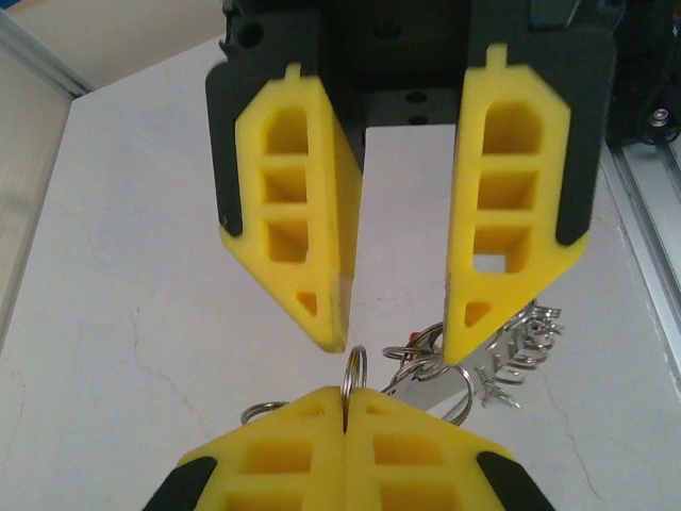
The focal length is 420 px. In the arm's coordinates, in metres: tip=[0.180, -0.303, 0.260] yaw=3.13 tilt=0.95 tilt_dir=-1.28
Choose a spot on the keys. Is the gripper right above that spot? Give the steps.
Keys: at (521, 341)
Where the gripper would land: (482, 436)
Offset right in the image ≈ 0.038 m
Offset up in the image ≈ 0.060 m
Image right, in the arm's axes = (cos(yaw), sin(yaw)) = (cos(3.13), sin(3.13)) = (-1.000, 0.012)
Image up, in the arm's axes = (-sin(yaw), cos(yaw)) = (-0.012, -1.000)
Move = offset right × image right + offset up × image up = 0.038 × (-1.000, 0.012) + 0.060 × (-0.012, -1.000) = (-0.039, -0.060) m
New position = tip + move = (0.180, -0.303) + (-0.039, -0.060) = (0.141, -0.363) m
Length of the move = √((-0.039)² + (-0.060)²) = 0.072 m
Lined up (within 0.02 m)? 0.072 ≥ 0.02, so no
